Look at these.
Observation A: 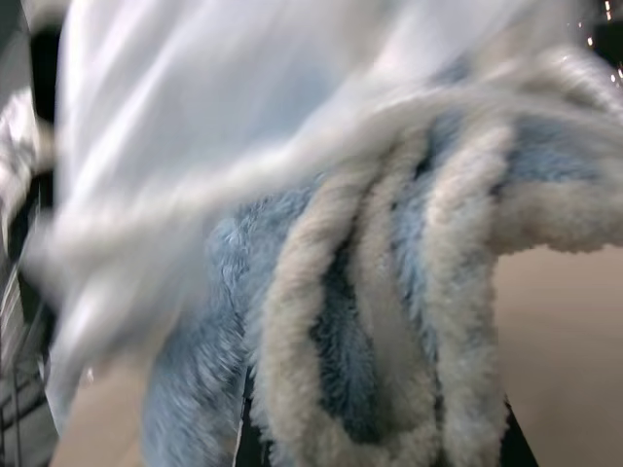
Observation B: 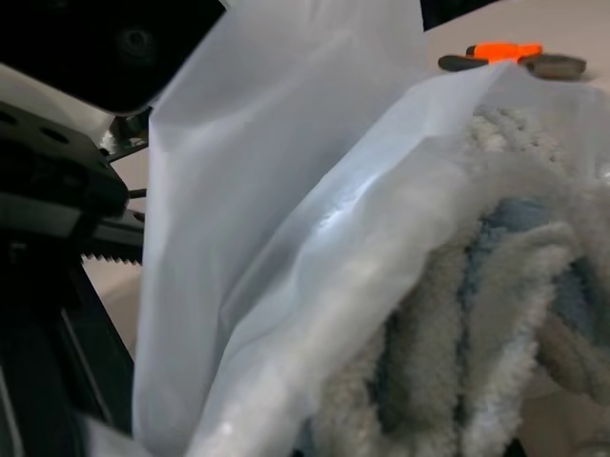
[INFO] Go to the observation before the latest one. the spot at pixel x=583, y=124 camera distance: 2.7 inches
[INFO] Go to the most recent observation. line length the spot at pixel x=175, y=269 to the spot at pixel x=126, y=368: 1.0 inches
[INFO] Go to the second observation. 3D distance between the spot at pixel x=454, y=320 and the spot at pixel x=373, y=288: 0.6 inches
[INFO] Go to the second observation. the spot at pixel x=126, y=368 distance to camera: 3.3 inches
